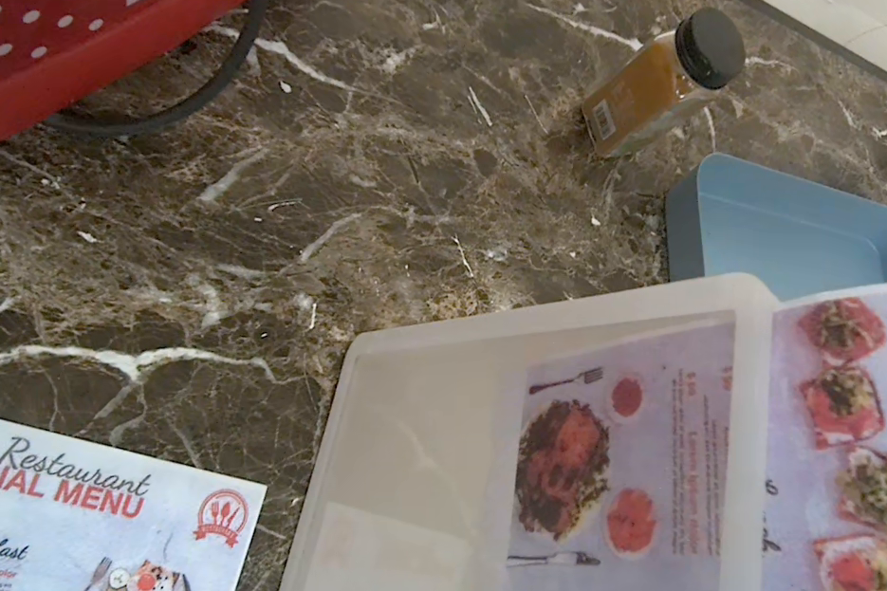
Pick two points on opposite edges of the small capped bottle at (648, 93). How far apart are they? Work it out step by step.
Actual span ≈ 11.1 cm
Opposite edges: (588, 134), (739, 33)
Span in pixels = √((739 − 588)² + (134 − 33)²) = 182 px
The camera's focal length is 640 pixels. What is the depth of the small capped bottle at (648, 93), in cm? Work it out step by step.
Distance from the camera = focal length × actual span ÷ span in pixels = 640 × 11.1 ÷ 182 = 39.0 cm
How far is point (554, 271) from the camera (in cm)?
40.2
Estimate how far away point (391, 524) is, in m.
0.248
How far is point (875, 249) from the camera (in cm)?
57.1
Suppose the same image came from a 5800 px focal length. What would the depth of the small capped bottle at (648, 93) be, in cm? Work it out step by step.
Distance from the camera = focal length × actual span ÷ span in pixels = 5800 × 11.1 ÷ 182 = 353.7 cm
